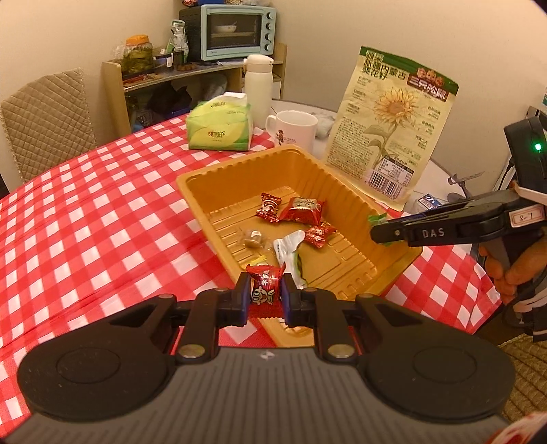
**Question:** Which one's further back, point 371,45 or point 163,289? Use a full sentence.
**Answer:** Between point 371,45 and point 163,289, the greater distance from the camera belongs to point 371,45.

**Question:** I need the actual distance from point 239,43 to point 371,45, not the on-screen one. Use a full sentence.
**Answer:** The segment joining point 239,43 and point 371,45 has a length of 669mm.

**Question:** How much is the distance from point 377,85 to point 184,86? Use a full sentence.
**Answer:** Measured point to point, point 377,85 and point 184,86 are 1214mm apart.

**Question:** Estimate the real-world distance between point 267,105 and point 176,110. Use a full sentence.
**Answer:** A string stretched from point 267,105 to point 176,110 would measure 852mm.

